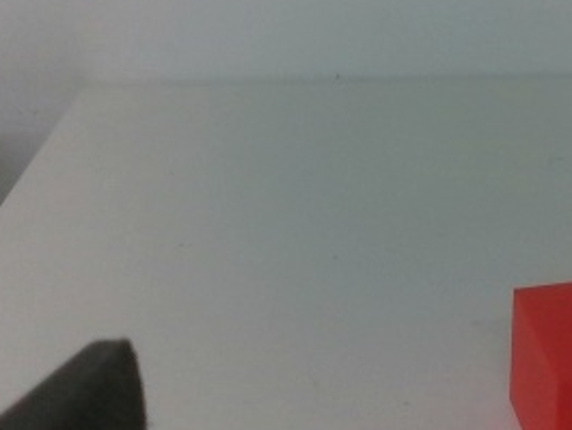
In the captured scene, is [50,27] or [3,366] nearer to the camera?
[3,366]

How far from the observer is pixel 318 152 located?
577mm

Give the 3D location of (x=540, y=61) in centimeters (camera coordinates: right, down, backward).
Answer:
(17.2, -10.4, -64.4)

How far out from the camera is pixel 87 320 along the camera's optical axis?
451 millimetres

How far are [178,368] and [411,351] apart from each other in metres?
0.096

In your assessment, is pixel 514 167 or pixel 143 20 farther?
pixel 143 20

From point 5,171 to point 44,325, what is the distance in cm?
29.5

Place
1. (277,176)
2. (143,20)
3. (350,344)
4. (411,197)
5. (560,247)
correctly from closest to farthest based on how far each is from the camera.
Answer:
(350,344)
(560,247)
(411,197)
(277,176)
(143,20)

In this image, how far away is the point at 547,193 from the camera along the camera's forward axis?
0.514 meters

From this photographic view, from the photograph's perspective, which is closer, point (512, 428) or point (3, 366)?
point (512, 428)

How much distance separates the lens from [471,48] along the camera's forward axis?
0.643m

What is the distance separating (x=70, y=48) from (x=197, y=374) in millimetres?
327

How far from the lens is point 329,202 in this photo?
52.6 centimetres

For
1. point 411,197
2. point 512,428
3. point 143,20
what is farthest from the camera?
point 143,20

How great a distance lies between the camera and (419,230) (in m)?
0.494

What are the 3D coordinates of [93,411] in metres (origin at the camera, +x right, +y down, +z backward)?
(-0.019, 0.020, -0.105)

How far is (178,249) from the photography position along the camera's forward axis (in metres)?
0.498

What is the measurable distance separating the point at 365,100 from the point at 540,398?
0.342 meters

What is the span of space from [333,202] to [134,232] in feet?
0.337

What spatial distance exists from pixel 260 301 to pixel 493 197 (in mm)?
145

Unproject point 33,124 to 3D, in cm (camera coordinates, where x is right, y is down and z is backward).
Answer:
(-17.0, -6.3, -69.8)

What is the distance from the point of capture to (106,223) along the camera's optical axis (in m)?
0.527

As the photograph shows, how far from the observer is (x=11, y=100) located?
690 mm
